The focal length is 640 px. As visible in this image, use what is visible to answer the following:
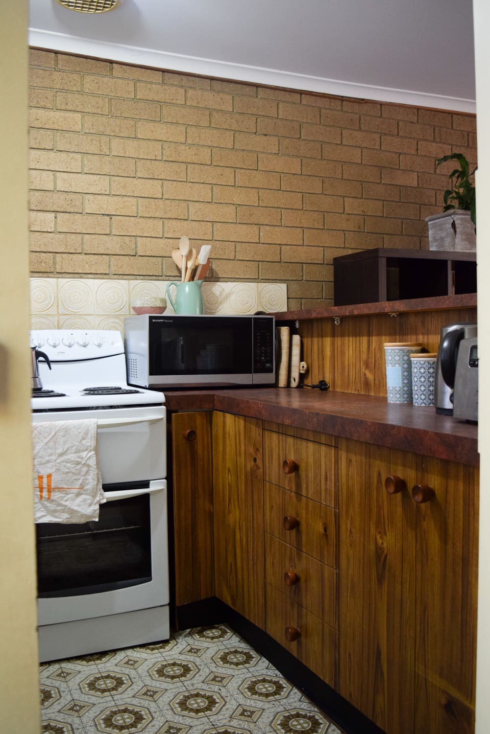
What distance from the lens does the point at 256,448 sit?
2166mm

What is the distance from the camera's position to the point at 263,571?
213 centimetres

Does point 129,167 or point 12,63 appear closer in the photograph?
point 12,63

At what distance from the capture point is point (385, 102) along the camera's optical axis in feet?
12.2

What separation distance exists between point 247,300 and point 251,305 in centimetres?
3

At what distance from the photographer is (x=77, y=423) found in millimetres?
2164

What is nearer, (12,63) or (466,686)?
(12,63)

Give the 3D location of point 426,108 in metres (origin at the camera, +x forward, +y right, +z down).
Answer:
(3.84, 1.09, -1.55)

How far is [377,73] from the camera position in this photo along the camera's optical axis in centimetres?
348

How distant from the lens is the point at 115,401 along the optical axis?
7.54ft

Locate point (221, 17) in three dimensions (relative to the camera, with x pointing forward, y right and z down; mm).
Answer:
(2820, -103, -1541)

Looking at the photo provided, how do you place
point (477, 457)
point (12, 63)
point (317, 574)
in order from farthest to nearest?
point (317, 574) → point (477, 457) → point (12, 63)

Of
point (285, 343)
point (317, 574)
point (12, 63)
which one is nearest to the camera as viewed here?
point (12, 63)

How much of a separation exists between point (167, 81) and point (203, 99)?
20 cm

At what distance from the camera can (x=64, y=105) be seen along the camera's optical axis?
2955mm

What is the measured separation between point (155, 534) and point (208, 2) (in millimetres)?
2180

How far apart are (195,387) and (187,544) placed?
2.20 feet

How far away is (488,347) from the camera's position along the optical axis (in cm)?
80

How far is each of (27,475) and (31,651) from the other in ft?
0.69

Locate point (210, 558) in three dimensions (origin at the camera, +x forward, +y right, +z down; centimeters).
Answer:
(246, -13, 74)

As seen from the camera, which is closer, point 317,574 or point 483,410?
point 483,410

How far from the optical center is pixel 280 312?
3061mm

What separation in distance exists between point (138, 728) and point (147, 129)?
2.56m
